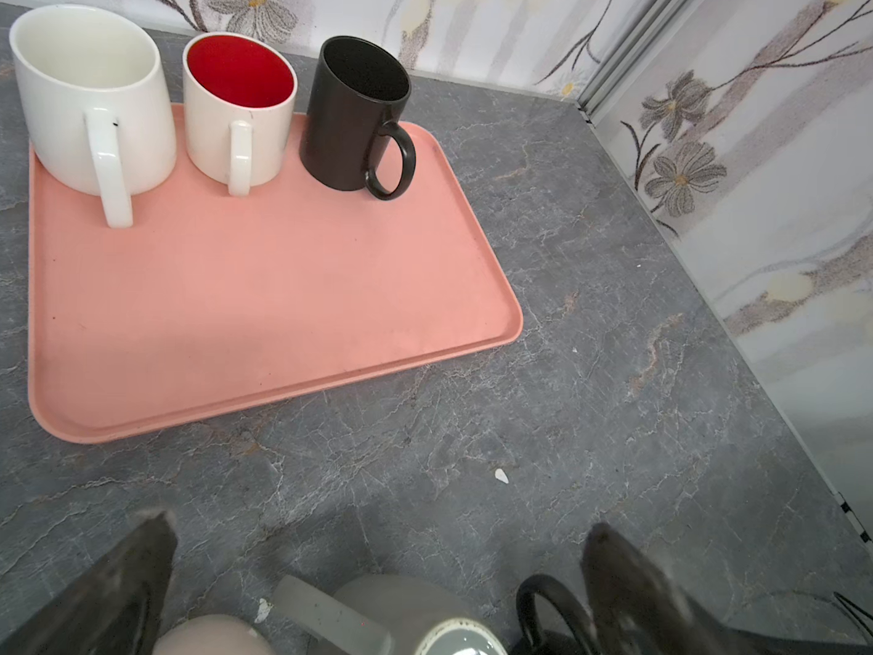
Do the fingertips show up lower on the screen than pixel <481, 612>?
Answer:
no
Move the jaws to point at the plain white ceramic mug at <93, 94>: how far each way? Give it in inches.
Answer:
left: 6.5 inches; up: 3.2 inches
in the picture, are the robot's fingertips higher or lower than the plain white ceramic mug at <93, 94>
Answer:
lower
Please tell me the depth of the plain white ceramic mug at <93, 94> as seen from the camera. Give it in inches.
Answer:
roughly 9.7 inches
